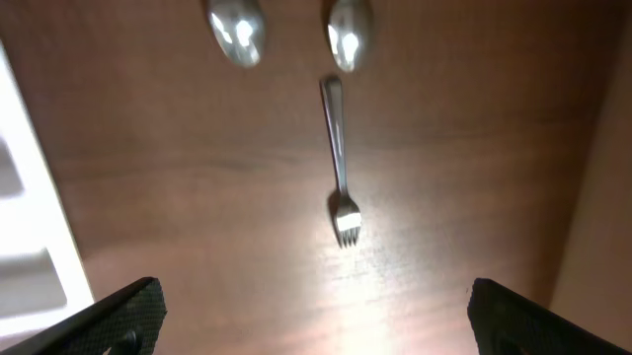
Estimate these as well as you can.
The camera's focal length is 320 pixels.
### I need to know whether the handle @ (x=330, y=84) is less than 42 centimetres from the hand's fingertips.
Yes.

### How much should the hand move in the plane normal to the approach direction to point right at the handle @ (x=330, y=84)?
Right 1.4 centimetres, then up 2.5 centimetres.

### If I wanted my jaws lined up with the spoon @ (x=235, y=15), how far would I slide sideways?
Left 6.5 centimetres.

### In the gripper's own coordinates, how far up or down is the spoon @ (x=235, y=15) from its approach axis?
Up 8.3 centimetres.

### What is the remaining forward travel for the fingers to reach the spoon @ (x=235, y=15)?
22.1 centimetres.

